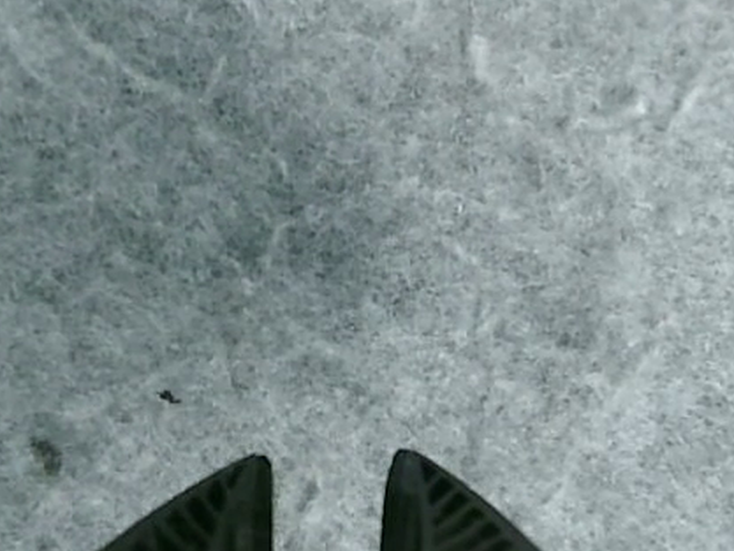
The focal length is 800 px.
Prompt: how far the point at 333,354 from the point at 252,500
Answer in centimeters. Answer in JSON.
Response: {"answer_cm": 6.0}

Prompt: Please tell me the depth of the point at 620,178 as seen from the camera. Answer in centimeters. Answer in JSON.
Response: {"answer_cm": 18.7}

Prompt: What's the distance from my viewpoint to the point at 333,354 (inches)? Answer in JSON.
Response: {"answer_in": 6.8}

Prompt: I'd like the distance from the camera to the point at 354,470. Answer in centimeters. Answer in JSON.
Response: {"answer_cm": 16.9}

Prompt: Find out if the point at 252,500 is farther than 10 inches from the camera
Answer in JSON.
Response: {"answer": false}

